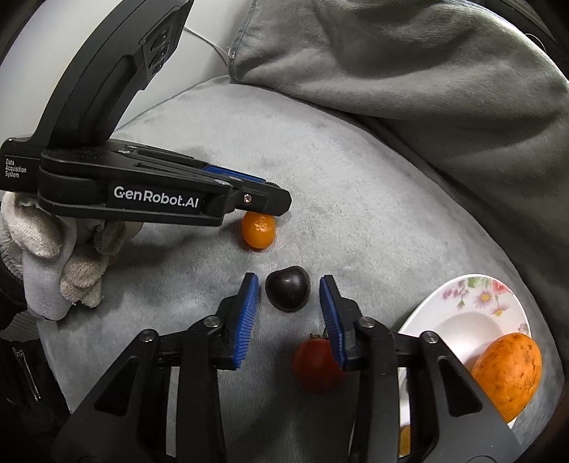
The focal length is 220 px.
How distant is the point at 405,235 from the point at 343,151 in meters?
0.101

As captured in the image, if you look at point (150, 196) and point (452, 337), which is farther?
point (452, 337)

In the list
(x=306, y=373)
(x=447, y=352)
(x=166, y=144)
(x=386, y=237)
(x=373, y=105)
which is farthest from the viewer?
(x=166, y=144)

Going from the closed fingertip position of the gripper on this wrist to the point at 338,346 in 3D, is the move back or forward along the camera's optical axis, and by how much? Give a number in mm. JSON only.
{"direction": "back", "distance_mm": 60}

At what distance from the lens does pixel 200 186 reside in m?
0.075

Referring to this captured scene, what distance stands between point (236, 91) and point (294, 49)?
10.5 centimetres

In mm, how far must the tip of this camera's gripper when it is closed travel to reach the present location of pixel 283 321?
23

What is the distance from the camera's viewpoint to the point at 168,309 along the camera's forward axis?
0.123m

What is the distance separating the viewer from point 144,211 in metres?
0.063

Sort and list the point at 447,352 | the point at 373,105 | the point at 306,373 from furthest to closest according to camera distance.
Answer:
the point at 373,105 > the point at 306,373 > the point at 447,352

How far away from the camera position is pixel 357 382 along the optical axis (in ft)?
0.338

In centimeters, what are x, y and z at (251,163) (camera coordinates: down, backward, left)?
(-5.6, -19.2, 3.1)

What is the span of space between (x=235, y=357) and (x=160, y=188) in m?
0.063

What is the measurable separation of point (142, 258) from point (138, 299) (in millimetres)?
32

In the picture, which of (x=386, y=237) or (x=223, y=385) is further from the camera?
(x=386, y=237)

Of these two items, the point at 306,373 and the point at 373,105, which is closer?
the point at 306,373

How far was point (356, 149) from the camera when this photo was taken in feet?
0.674

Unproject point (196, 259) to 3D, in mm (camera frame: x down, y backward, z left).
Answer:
(24, -144, 63)

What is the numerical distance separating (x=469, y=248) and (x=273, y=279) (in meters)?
0.178

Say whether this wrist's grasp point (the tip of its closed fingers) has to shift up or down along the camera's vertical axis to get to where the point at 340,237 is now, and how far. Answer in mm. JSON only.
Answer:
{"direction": "up", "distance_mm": 28}

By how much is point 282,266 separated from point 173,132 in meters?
0.207

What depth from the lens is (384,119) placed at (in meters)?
0.208

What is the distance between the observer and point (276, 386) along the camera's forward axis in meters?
0.103

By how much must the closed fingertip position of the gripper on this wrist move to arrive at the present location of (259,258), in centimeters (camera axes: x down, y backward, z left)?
(-1.4, -1.7, 1.9)

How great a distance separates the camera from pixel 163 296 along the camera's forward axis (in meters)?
0.127

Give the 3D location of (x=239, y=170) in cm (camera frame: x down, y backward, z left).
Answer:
(-4.8, -18.8, 4.2)

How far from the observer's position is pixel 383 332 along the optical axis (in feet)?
0.223
